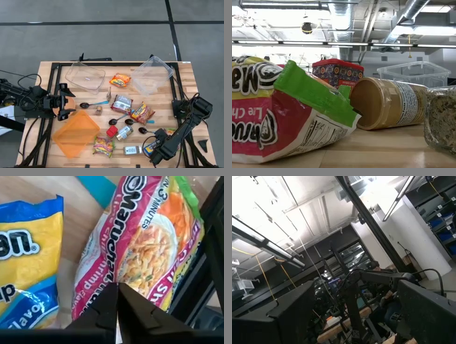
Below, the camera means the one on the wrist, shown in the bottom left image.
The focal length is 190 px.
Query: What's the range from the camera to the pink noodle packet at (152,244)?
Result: approximately 0.113 meters
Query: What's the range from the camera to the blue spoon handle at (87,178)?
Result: approximately 0.122 meters
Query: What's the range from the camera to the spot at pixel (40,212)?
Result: approximately 0.102 meters
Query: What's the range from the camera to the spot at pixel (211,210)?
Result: approximately 0.185 meters
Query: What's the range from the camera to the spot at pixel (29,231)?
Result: approximately 0.097 meters
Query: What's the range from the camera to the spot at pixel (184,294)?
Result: approximately 0.207 meters
